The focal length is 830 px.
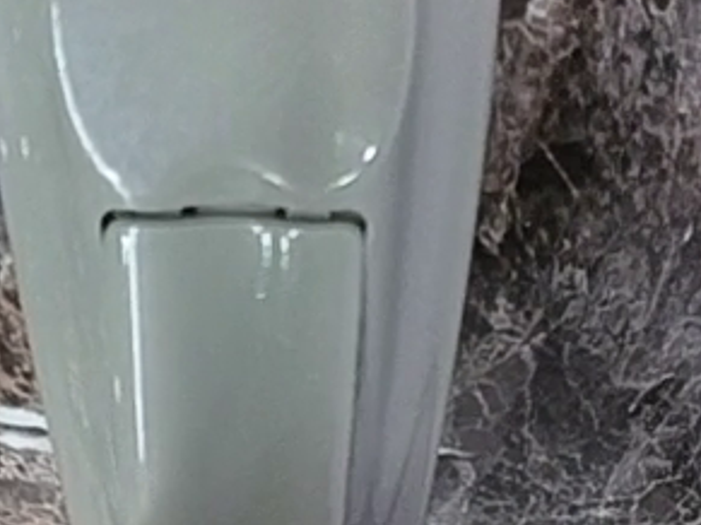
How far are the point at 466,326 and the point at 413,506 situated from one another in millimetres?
25

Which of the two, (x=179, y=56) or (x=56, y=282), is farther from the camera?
(x=56, y=282)

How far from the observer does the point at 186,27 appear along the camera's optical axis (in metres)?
0.062

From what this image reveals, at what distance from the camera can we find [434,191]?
0.274ft

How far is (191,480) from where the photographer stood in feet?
0.279

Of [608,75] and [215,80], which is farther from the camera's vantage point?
[608,75]

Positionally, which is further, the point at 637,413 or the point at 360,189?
the point at 637,413

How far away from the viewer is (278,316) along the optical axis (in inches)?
3.02

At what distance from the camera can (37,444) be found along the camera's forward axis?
11.8 cm

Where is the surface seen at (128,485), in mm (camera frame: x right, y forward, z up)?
(-24, 87, -25)

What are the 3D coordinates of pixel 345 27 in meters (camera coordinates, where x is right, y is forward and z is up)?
(0.000, 0.064, 0.019)

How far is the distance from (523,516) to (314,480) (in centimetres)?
6.2

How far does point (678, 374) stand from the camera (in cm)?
11.9

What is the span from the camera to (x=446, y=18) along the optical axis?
73mm

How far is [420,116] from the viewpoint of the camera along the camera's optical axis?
2.98 inches

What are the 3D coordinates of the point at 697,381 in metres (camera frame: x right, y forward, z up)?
(0.054, 0.121, -0.019)

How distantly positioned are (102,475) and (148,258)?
0.114 ft

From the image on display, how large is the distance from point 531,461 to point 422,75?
75 millimetres

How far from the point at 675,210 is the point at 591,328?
0.80 inches

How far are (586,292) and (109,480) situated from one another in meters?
0.066

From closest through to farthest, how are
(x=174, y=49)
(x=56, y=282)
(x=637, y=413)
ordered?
(x=174, y=49), (x=56, y=282), (x=637, y=413)

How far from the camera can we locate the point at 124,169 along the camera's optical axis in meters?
0.068

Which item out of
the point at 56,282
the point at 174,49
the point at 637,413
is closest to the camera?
the point at 174,49
